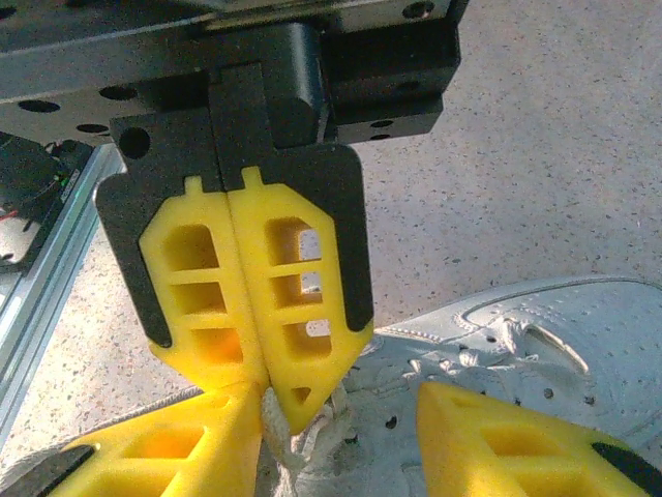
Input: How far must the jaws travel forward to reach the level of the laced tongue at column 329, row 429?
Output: 1.5 cm.
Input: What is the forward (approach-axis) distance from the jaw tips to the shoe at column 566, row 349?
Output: 5.6 cm.
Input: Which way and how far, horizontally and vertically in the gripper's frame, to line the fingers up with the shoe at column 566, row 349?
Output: 9.0 cm to the right; 3.1 cm down.
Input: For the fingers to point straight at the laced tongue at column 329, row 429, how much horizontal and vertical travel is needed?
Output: 0.2 cm to the left; 2.7 cm down.
